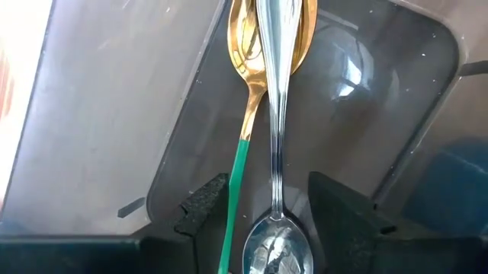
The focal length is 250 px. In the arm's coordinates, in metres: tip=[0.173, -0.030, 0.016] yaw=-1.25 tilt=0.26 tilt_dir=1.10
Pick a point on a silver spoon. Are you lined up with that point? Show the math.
Silver spoon: at (275, 152)
Going straight down, the gripper lands at: (274, 164)
Error right in the picture ~ 0.000 m
Error up in the picture ~ 0.007 m
Picture right, in the arm's axes = (cos(yaw), sin(yaw)) = (cos(-1.25), sin(-1.25)) = (0.315, -0.949)
Picture up, in the arm's axes = (-sin(yaw), cos(yaw)) = (0.949, 0.315)
Move = error right * picture right + error up * picture up = 0.000 * (0.315, -0.949) + 0.007 * (0.949, 0.315) = (0.007, 0.002) m
Target = tip + move = (0.173, -0.030) + (0.007, 0.002) = (0.180, -0.028) m
Length of the move = sqrt(0.007**2 + 0.002**2) = 0.007 m
Lined up (within 0.02 m)? 0.007 < 0.02, so yes
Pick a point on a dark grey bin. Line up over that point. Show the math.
Dark grey bin: at (137, 130)
Going straight down, the gripper lands at: (274, 164)
Error right in the picture ~ -0.089 m
Error up in the picture ~ 0.016 m
Picture right, in the arm's axes = (cos(yaw), sin(yaw)) = (cos(-1.25), sin(-1.25)) = (0.315, -0.949)
Picture up, in the arm's axes = (-sin(yaw), cos(yaw)) = (0.949, 0.315)
Move = error right * picture right + error up * picture up = -0.089 * (0.315, -0.949) + 0.016 * (0.949, 0.315) = (-0.013, 0.090) m
Target = tip + move = (0.173, -0.030) + (-0.013, 0.090) = (0.160, 0.060) m
Length of the move = sqrt((-0.013)**2 + 0.090**2) = 0.091 m
Lined up already (within 0.02 m)? 0.091 >= 0.02, so no
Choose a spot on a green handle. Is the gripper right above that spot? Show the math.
Green handle: at (237, 169)
Going straight down, the gripper lands at: (274, 164)
Error right in the picture ~ -0.021 m
Error up in the picture ~ -0.004 m
Picture right, in the arm's axes = (cos(yaw), sin(yaw)) = (cos(-1.25), sin(-1.25)) = (0.315, -0.949)
Picture up, in the arm's axes = (-sin(yaw), cos(yaw)) = (0.949, 0.315)
Move = error right * picture right + error up * picture up = -0.021 * (0.315, -0.949) + (-0.004) * (0.949, 0.315) = (-0.010, 0.019) m
Target = tip + move = (0.173, -0.030) + (-0.010, 0.019) = (0.163, -0.011) m
Length of the move = sqrt((-0.010)**2 + 0.019**2) = 0.021 m
Lined up (within 0.02 m)? 0.021 >= 0.02, so no
